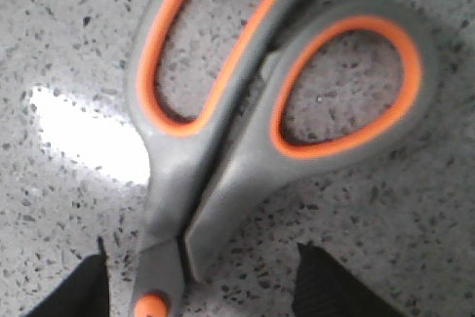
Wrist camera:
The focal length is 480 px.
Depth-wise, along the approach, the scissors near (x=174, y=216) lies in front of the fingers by 0.02m.
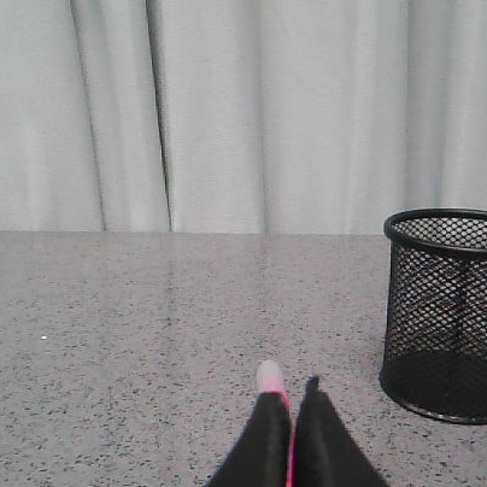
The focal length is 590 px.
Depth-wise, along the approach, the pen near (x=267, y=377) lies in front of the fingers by 0.19m.
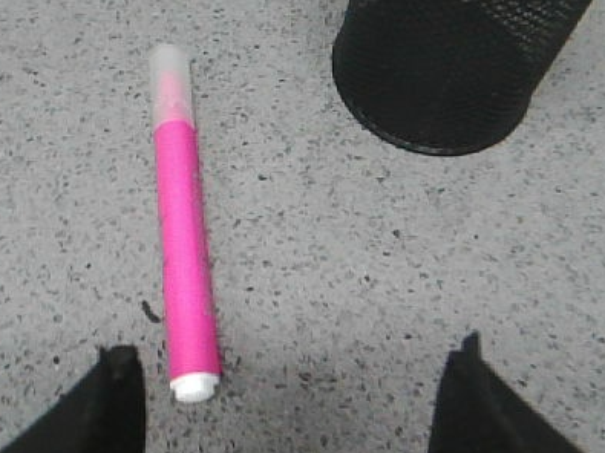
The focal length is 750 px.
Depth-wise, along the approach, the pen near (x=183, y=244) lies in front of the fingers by 0.13m.
